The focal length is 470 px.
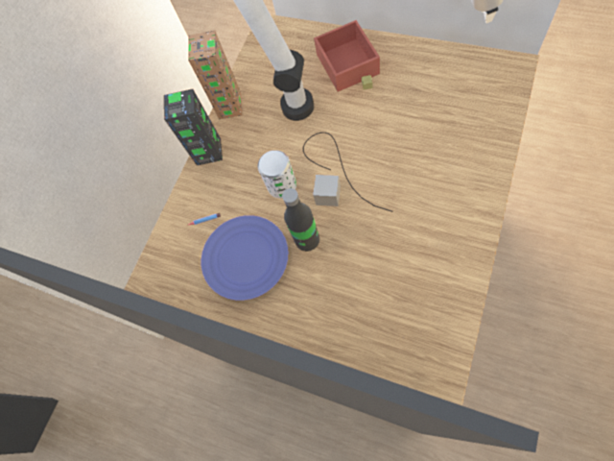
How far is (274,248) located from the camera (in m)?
1.099

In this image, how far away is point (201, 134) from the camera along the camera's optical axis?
1.115m

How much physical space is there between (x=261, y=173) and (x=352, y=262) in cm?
29.0

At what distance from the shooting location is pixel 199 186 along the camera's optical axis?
3.955ft

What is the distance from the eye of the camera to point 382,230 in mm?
1087

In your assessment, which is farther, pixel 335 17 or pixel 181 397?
pixel 181 397

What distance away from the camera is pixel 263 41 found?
3.320 feet

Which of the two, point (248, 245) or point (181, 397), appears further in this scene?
point (181, 397)

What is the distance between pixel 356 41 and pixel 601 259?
138.0cm

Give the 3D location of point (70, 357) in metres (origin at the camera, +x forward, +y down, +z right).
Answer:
(2.080, 0.564, -1.049)

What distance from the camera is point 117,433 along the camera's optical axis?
6.316 ft

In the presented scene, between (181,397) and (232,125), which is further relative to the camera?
(181,397)

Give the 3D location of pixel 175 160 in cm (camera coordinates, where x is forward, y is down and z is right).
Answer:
(178.2, -26.4, -50.1)

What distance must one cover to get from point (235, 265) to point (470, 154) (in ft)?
2.042

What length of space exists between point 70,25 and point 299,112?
2.021 feet

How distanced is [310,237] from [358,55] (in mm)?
579

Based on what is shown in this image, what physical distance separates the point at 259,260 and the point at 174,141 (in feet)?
2.789

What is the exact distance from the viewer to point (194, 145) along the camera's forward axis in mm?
1148

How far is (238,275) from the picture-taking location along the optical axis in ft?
3.582

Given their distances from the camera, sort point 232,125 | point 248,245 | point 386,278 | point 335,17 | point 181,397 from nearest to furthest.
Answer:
point 386,278 < point 248,245 < point 232,125 < point 335,17 < point 181,397

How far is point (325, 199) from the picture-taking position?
109.8 centimetres

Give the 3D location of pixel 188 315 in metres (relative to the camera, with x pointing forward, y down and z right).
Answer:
(0.567, 0.103, -0.143)

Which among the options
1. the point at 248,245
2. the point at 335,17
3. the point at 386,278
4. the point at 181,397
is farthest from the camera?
the point at 181,397
